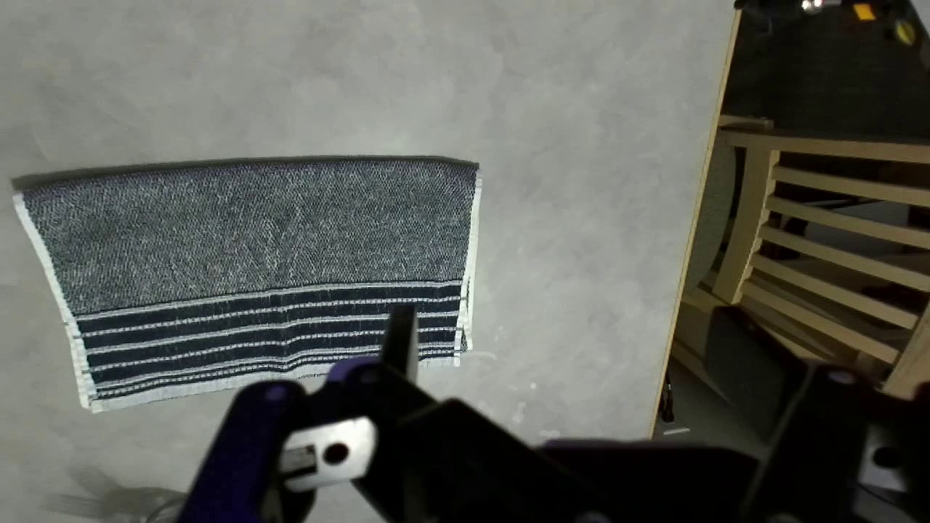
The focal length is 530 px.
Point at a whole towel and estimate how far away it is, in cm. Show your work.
Position in the image: (254, 232)
Endpoints: (54, 295), (475, 242)
Apparent size = √((475 − 54)² + (295 − 242)²) = 424 px
Actual size ≈ 41.6 cm
Depth = focal length × actual size ÷ apparent size = 530 × 41.6 ÷ 424 = 52.0 cm
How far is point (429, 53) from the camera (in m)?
0.518
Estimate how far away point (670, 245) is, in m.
0.685
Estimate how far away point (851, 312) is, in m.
0.916
